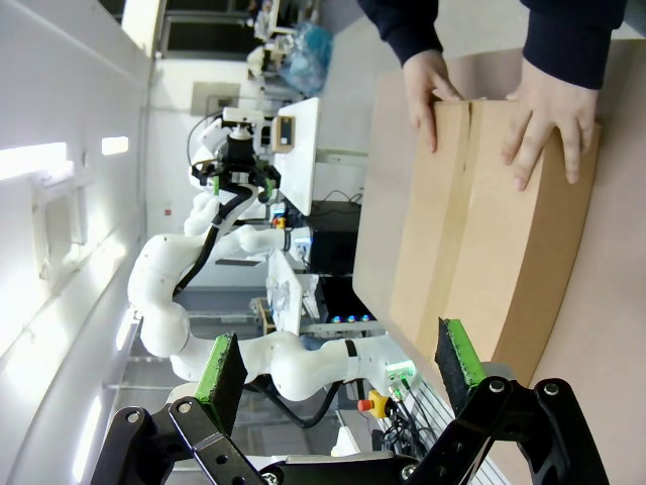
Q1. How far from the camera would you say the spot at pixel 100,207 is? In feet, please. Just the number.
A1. 11.4

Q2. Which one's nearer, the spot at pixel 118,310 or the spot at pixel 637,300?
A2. spot at pixel 637,300

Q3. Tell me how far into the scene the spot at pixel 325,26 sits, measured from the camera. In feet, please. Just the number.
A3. 13.5

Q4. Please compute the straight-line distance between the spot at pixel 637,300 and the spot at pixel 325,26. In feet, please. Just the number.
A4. 15.9

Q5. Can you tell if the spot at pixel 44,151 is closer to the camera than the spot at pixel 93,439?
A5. yes

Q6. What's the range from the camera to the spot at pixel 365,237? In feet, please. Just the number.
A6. 3.1

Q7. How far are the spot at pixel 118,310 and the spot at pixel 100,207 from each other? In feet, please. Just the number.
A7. 4.5

